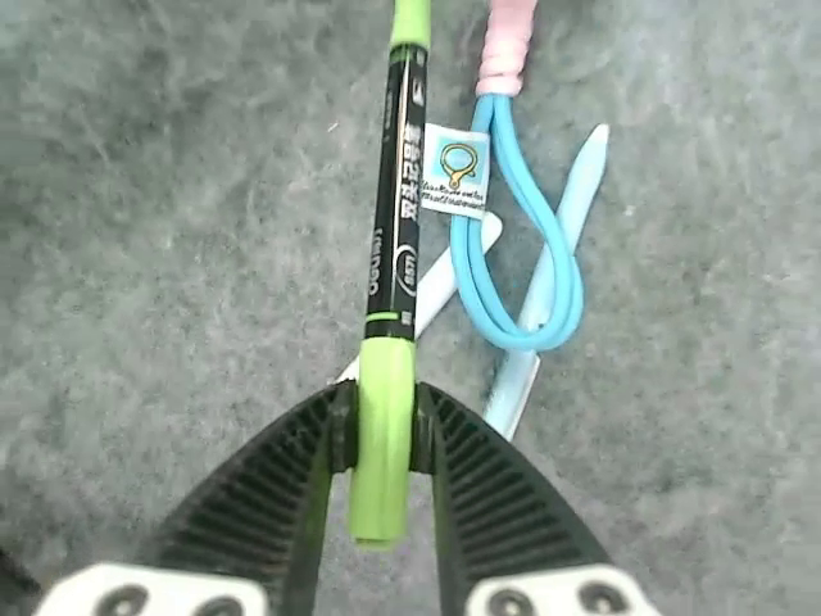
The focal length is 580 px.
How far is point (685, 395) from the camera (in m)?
0.235
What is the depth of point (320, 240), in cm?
20.4
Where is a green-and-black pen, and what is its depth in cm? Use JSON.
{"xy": [397, 243], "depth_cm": 13.7}
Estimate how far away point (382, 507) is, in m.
0.122
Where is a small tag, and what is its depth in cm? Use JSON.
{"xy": [457, 186], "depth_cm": 19.3}
